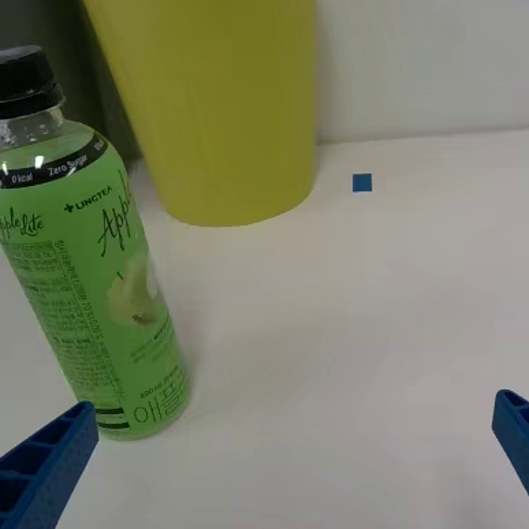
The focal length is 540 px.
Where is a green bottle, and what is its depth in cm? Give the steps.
Location: (88, 275)
Opposite edges: (13, 269), (136, 211)
Apparent span = √((136 − 13)² + (269 − 211)²) = 136 px
True span ≈ 6.0 cm
Depth = focal length × true span / apparent span = 540 × 6.0 / 136 = 23.8 cm
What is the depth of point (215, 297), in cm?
40.5
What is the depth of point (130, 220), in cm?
24.9
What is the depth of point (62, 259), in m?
0.230
